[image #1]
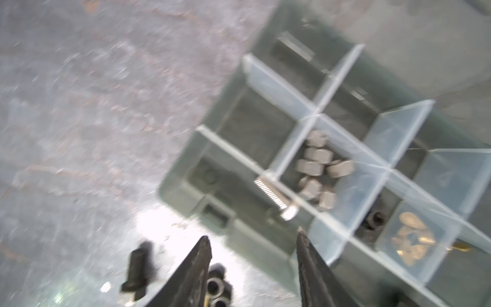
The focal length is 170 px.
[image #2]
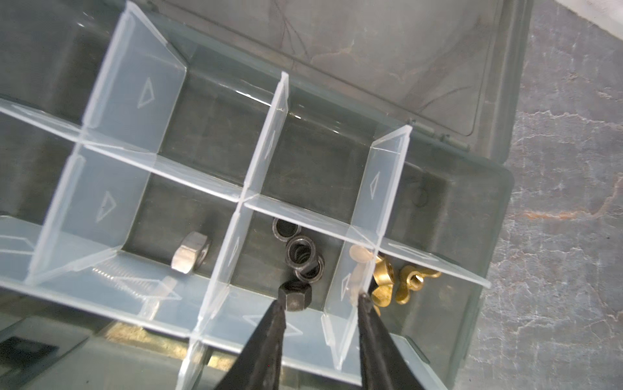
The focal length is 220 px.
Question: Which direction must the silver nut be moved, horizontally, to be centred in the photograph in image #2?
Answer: right

